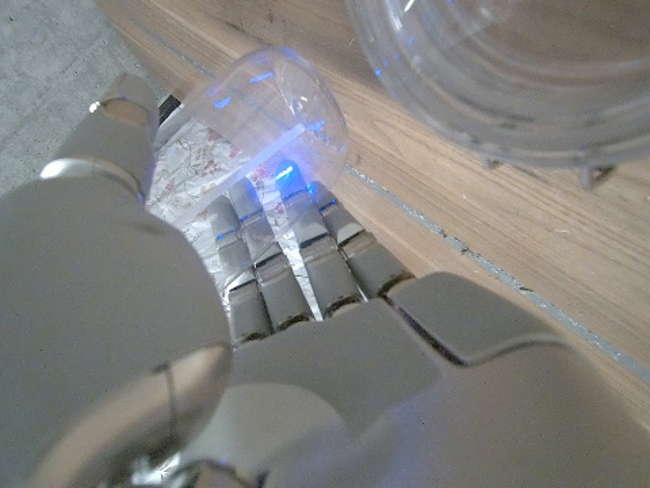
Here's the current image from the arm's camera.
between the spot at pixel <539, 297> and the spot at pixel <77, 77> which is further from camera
The spot at pixel <77, 77>.
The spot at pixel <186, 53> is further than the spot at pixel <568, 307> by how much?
Approx. 19.9 cm.
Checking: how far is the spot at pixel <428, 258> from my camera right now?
Approx. 41.1 cm.
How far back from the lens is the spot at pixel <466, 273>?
Approx. 36.4 cm.
